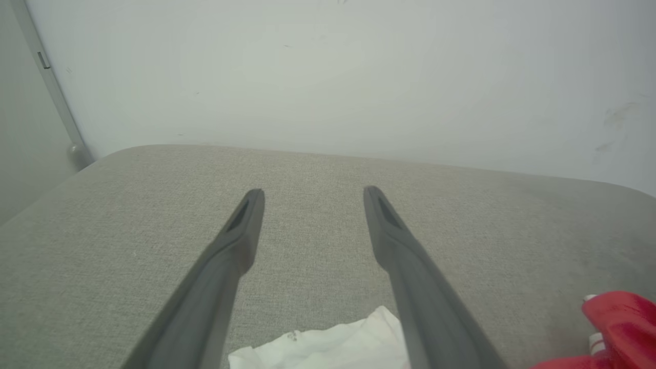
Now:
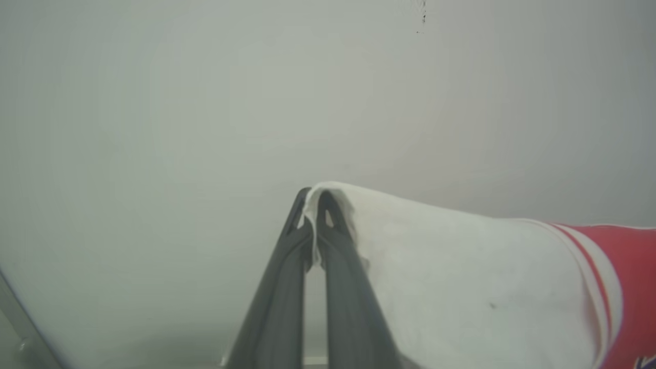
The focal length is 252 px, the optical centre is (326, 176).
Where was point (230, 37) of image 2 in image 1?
out of view
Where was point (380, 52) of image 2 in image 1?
out of view
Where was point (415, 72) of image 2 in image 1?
out of view
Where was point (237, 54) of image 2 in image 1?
out of view
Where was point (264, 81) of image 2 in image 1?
out of view
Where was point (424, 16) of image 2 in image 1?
out of view
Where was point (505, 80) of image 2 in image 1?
out of view
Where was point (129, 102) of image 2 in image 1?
out of view
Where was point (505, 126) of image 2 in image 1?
out of view
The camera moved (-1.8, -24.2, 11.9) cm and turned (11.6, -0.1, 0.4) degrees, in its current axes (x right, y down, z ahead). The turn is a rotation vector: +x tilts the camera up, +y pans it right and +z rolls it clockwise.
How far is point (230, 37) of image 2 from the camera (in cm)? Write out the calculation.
In image 1: out of view, so can't triangulate
Estimated depth ≈ 35.6 cm
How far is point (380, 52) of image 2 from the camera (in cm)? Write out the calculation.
In image 1: out of view, so can't triangulate
Estimated depth ≈ 37.6 cm
